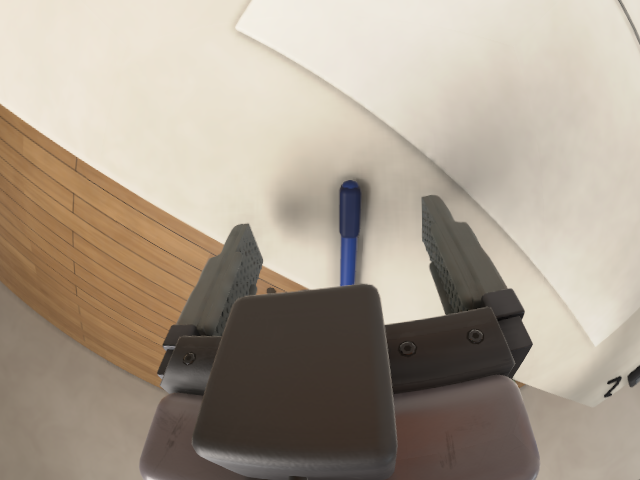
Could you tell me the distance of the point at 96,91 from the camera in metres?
0.13

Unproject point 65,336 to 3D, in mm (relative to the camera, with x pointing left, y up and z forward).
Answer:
(2369, -898, 1809)

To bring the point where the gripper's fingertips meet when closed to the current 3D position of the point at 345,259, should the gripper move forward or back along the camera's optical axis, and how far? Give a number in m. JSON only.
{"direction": "forward", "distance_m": 0.032}

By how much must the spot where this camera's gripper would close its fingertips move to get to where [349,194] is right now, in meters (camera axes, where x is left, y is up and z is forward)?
(-0.007, 0.020, 0.002)

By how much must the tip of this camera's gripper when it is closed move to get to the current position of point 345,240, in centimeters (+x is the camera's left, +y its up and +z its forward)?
(-0.7, -0.6, 2.3)

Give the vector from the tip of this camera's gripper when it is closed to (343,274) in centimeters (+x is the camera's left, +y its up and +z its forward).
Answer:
(-0.7, -2.9, 4.1)

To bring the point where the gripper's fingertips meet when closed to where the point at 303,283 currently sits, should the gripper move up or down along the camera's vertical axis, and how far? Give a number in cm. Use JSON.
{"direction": "down", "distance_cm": 3.9}

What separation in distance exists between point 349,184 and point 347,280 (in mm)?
72

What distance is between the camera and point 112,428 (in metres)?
1.59

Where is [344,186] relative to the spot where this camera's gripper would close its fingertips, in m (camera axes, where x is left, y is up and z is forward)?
(-0.005, 0.025, 0.003)

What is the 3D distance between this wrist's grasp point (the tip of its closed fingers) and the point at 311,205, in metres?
0.03

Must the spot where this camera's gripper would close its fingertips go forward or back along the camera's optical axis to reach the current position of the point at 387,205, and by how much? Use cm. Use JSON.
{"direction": "forward", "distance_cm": 1.9}

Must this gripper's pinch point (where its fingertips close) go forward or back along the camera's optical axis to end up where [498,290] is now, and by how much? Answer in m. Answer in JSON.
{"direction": "back", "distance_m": 0.077}

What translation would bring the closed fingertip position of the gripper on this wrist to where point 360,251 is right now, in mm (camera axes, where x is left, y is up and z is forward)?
(-19, -13, 41)

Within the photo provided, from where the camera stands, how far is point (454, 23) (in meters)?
0.11

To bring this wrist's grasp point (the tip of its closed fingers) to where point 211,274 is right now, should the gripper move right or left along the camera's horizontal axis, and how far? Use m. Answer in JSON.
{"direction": "left", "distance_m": 0.058}

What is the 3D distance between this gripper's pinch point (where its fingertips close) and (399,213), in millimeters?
49

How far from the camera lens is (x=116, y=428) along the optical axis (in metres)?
1.61
